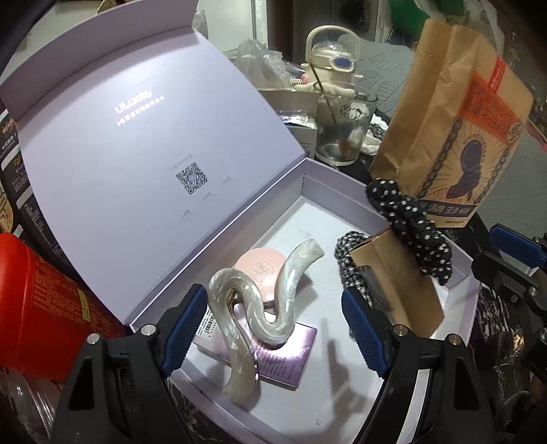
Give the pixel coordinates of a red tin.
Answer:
[44, 307]

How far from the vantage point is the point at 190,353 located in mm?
150

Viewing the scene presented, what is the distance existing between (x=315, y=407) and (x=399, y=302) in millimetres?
109

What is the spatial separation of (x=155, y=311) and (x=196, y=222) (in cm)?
7.4

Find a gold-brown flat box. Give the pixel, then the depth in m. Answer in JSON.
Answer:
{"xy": [400, 287], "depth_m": 0.128}

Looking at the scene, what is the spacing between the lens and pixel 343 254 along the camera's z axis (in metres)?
0.182

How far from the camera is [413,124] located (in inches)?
5.95

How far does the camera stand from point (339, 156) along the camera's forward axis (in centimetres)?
27.6

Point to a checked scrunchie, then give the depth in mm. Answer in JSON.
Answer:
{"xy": [349, 270], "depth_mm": 170}

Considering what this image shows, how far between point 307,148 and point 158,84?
0.600ft

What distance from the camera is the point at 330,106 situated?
226 mm

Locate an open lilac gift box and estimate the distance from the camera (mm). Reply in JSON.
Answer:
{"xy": [328, 184], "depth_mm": 209}

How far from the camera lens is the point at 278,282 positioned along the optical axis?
136 mm

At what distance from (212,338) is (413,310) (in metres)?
0.158

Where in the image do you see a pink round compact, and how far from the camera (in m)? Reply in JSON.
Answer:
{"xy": [263, 273], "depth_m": 0.171}

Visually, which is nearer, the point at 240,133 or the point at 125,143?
the point at 125,143

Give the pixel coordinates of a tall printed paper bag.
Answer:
[458,137]

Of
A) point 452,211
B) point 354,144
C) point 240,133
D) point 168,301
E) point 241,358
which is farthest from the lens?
point 354,144

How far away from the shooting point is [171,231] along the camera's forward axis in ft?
0.441

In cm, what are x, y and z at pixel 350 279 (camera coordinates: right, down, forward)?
(6.8, 4.2, 17.2)

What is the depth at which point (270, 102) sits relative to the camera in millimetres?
214

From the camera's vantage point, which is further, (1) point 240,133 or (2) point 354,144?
(2) point 354,144

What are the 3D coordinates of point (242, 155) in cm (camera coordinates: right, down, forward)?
(-2.5, -6.3, 16.6)
